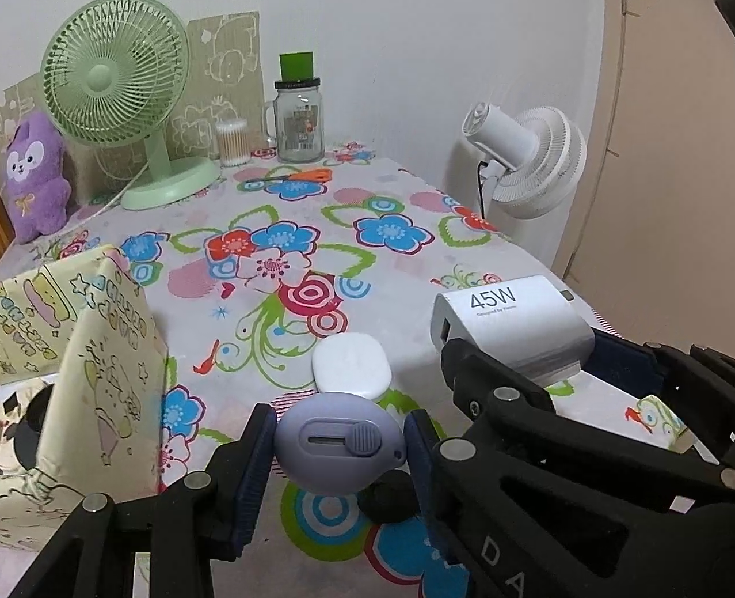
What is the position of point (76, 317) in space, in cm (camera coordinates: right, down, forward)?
(-19.0, 0.9, 17.4)

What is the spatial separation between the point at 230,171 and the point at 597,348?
0.56 meters

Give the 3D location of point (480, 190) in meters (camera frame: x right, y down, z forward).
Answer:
(0.254, -0.241, 0.738)

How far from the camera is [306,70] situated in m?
0.46

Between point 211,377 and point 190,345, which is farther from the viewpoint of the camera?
point 190,345

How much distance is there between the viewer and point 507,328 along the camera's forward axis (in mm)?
126

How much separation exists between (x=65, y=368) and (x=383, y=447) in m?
0.13

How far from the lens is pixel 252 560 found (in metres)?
0.13

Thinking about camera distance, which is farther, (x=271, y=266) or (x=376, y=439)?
(x=271, y=266)

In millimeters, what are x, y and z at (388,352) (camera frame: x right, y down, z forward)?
(15, 36, 241)

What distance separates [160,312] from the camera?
26.5 cm

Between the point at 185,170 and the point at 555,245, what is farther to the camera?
the point at 555,245

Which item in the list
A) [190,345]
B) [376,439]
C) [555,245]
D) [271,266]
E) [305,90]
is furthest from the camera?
[555,245]

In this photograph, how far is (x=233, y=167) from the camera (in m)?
0.54

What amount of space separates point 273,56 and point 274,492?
0.67 m

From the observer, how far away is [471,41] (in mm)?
651

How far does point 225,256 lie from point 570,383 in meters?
0.32

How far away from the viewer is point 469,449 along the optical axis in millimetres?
67

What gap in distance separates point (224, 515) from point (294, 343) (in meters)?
0.18

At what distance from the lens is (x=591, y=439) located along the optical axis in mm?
60

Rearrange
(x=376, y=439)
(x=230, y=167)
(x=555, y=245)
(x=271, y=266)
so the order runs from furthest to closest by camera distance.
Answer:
(x=555, y=245), (x=230, y=167), (x=271, y=266), (x=376, y=439)

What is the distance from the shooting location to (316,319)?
0.865 feet

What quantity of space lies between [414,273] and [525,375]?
0.20 meters
